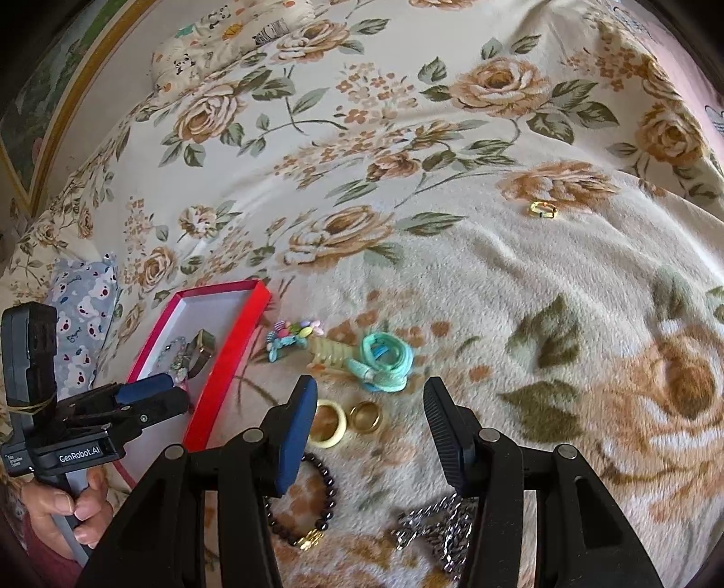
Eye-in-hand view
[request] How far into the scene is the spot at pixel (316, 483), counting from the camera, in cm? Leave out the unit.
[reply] 15.6
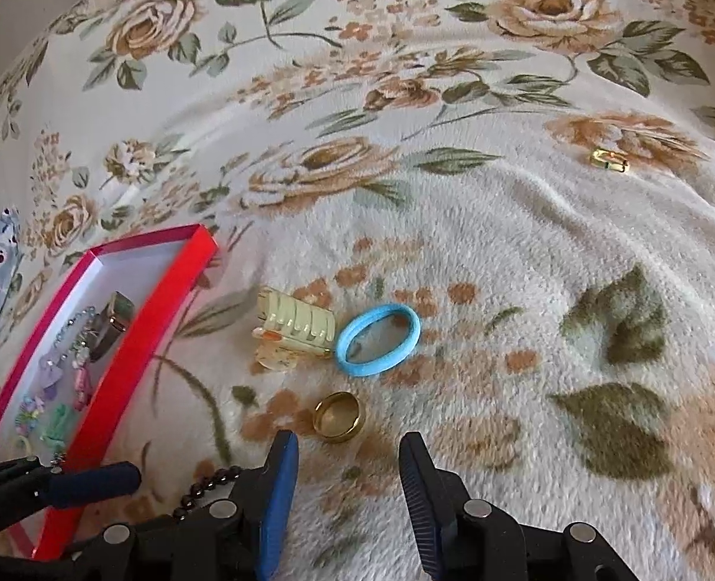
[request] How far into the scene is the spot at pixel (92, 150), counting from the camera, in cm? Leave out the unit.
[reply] 48.0
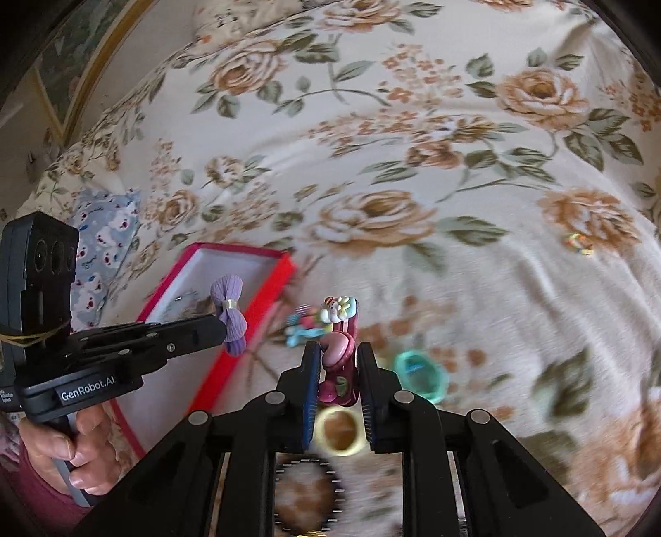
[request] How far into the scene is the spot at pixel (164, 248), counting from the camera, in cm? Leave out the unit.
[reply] 51.3
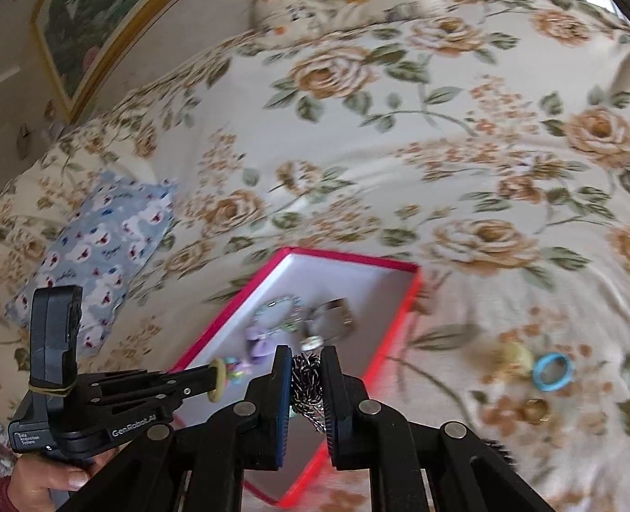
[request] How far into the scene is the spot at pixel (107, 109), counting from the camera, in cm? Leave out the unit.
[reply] 97.8
